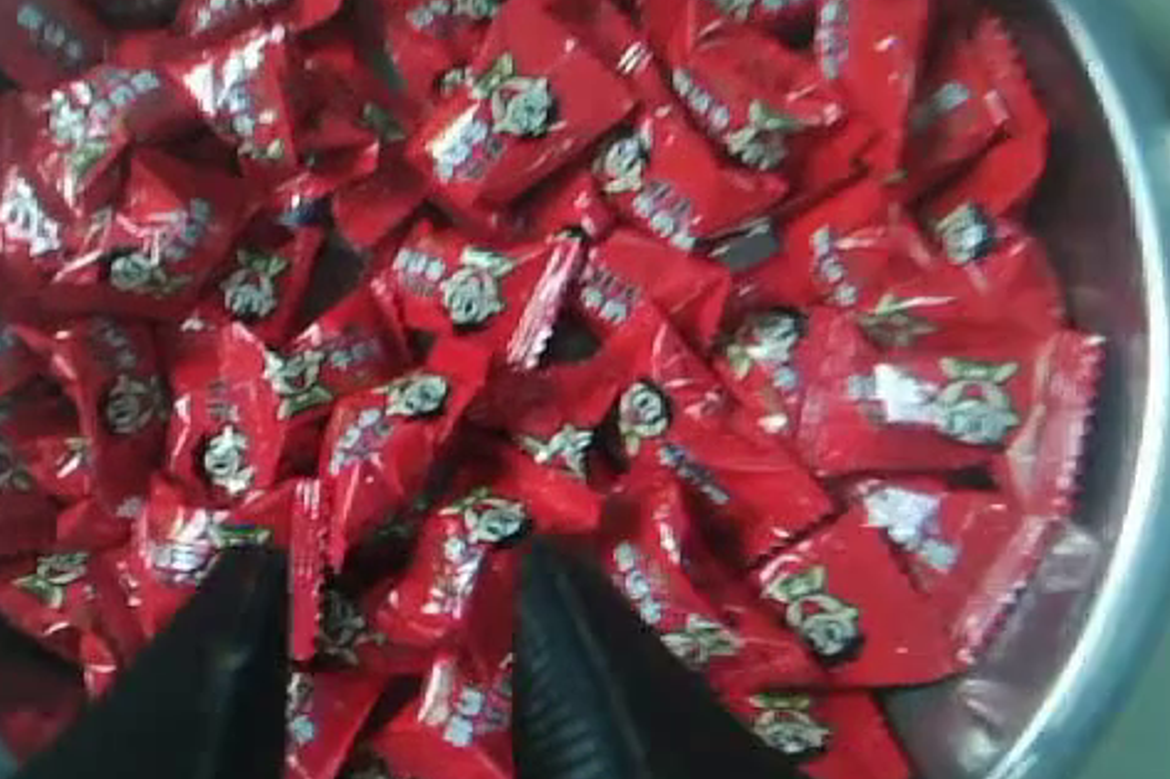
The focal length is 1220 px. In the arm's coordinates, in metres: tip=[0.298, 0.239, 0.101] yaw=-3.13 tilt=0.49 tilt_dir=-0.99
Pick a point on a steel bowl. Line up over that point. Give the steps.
Steel bowl: pixel (1003, 733)
Going straight down, the gripper lands at: (542, 519)
Gap right in the picture ≈ 0.070 m
Gap up in the picture ≈ -0.027 m
Picture right, in the arm's axes = (cos(yaw), sin(yaw)) = (cos(-3.13), sin(-3.13)) = (-1.000, -0.012)
Picture up, in the arm's axes = (-sin(yaw), cos(yaw)) = (0.012, -1.000)
Move = gap right × picture right + gap up × picture up = 0.070 × (-1.000, -0.012) + (-0.027) × (0.012, -1.000) = (-0.070, 0.026) m
Target = tip + move = (0.298, 0.239) + (-0.070, 0.026) = (0.228, 0.265) m
Length of the move = √((-0.070)² + 0.026²) = 0.075 m
Lined up to begin with (within 0.02 m)? 0.075 ≥ 0.02, so no
